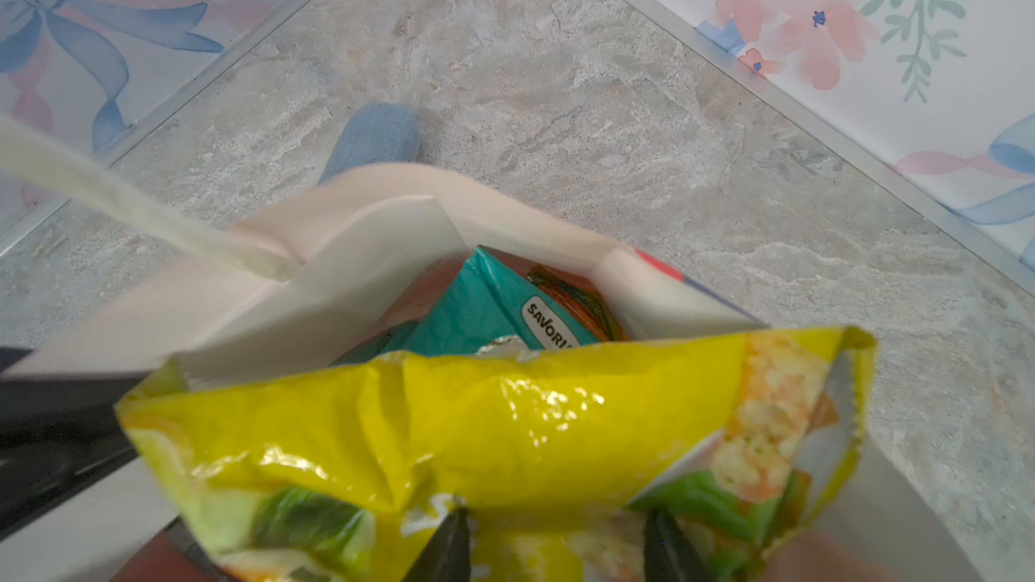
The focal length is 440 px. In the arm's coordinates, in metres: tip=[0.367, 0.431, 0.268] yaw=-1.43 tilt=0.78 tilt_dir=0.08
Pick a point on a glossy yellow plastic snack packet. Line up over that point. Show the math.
Glossy yellow plastic snack packet: pixel (507, 430)
Spot straight below the gripper: (553, 537)
Error right in the image ≈ -0.009 m
Error up in the image ≈ 0.020 m
Image right, in the arm's axes = (cos(yaw), sin(yaw)) = (cos(-1.43), sin(-1.43)) = (0.140, -0.990)
Image up, in the arm's axes = (-sin(yaw), cos(yaw)) = (0.990, 0.140)
Move = error right × image right + error up × image up = -0.009 × (0.140, -0.990) + 0.020 × (0.990, 0.140) = (0.019, 0.012) m
New position = tip + move = (0.367, 0.431) + (0.019, 0.012) = (0.386, 0.443) m
Length of the move = √(0.019² + 0.012²) = 0.022 m
Already lined up (within 0.02 m)? 0.022 ≥ 0.02, so no
